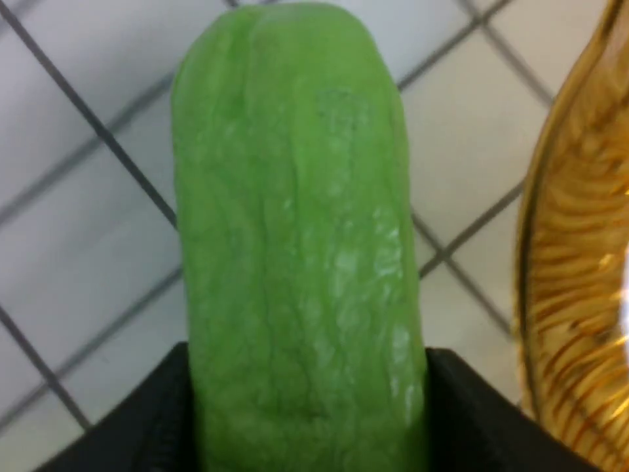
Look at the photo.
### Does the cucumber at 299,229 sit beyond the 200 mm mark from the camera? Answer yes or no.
No

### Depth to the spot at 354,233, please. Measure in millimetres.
Approximately 94 mm

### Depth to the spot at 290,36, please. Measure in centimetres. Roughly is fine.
Approximately 10 cm

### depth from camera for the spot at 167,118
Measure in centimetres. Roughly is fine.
Approximately 15 cm

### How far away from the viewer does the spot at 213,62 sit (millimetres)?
Approximately 100 mm

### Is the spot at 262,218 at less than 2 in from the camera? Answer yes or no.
No

